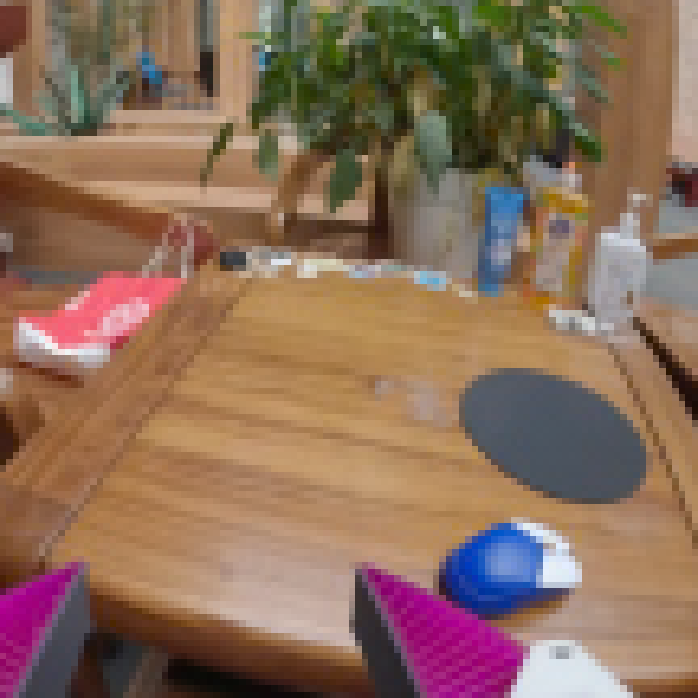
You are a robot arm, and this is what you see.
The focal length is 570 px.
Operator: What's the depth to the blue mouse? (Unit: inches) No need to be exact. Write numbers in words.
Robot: Thirteen inches.
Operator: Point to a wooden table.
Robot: (x=306, y=455)
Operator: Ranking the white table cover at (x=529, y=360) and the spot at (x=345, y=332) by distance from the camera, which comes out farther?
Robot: Not in view.
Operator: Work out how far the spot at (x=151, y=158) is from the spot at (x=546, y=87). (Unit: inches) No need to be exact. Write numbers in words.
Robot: Seventy-three inches.
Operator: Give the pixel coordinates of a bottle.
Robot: (x=617, y=268)
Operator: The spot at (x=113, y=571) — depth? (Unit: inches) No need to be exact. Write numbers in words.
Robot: Thirteen inches.
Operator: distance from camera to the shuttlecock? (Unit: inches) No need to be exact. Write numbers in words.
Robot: Not in the image.
